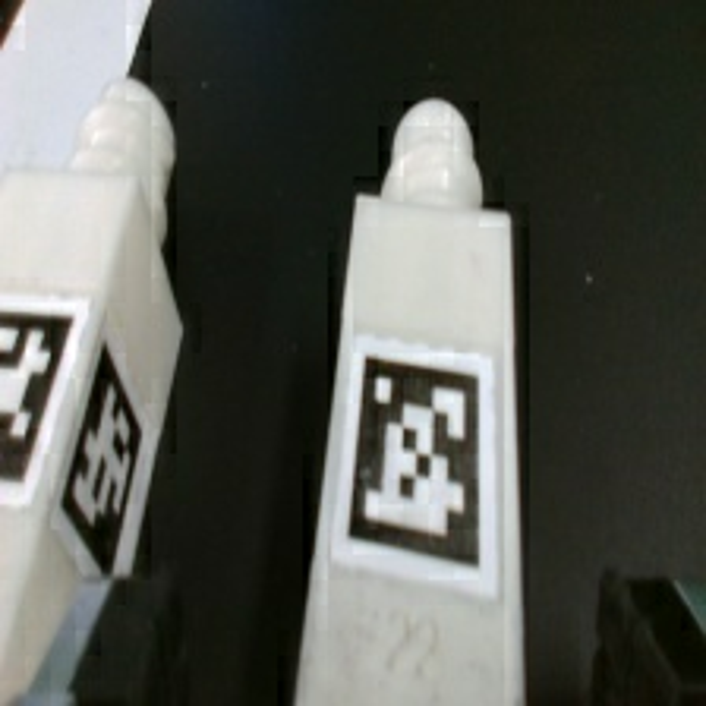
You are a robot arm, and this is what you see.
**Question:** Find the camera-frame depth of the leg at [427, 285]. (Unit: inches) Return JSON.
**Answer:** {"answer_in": 3.5}

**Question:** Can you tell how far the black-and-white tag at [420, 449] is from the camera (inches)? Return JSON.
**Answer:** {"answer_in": 3.1}

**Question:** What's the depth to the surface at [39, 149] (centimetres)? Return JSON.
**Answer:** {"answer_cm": 15.1}

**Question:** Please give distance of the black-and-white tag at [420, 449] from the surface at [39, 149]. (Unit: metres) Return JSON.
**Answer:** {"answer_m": 0.135}

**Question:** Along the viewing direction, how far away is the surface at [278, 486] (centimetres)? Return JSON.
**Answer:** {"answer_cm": 11.0}

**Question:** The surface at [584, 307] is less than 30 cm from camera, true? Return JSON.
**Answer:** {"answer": true}

